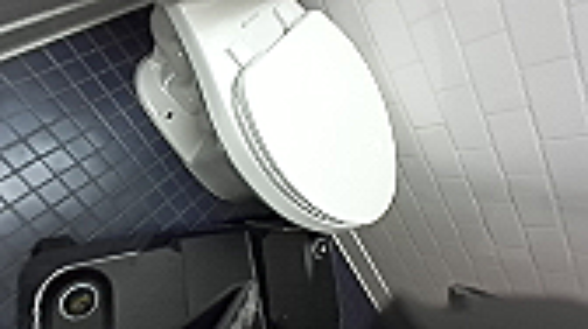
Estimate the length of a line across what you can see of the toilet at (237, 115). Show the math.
True span ≈ 62.6 cm
Opposite edges: (148, 115), (386, 115)
Span in the image = 386 − 148 = 238 px
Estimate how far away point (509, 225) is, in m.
0.77
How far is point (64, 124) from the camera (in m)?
0.74
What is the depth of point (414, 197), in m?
0.90
